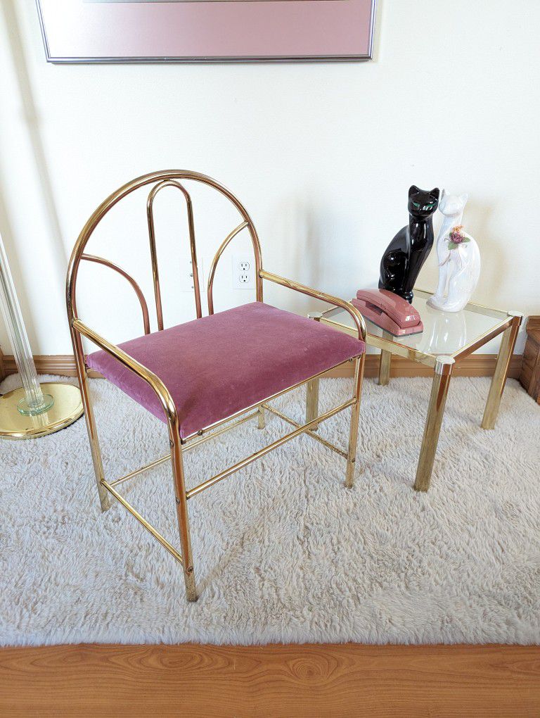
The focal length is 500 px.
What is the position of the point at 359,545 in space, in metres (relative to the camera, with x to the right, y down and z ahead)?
(0.21, 0.44, 1.18)

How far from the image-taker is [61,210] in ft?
5.36

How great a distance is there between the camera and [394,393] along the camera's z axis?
1.79 m

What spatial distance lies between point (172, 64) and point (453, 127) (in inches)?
34.3

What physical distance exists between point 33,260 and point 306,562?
1332 millimetres

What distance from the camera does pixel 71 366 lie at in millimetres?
1891

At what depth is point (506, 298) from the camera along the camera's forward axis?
71.7 inches

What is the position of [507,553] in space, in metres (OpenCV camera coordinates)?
(0.55, 0.45, 1.16)

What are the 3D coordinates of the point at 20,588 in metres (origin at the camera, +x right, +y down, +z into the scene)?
(-0.53, 0.49, 1.07)

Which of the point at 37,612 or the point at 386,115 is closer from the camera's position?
the point at 37,612

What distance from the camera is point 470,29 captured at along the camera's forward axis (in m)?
1.43

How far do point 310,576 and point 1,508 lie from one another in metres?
0.80

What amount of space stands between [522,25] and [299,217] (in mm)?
821

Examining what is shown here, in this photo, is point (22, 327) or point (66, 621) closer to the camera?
point (66, 621)

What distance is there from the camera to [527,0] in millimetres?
1398

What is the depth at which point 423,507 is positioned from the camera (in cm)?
129

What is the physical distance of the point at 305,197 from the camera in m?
1.64

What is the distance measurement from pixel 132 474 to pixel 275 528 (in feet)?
1.24

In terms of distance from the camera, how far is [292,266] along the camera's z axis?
174cm

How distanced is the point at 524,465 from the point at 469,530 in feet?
1.13

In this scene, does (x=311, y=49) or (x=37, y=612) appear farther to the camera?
(x=311, y=49)
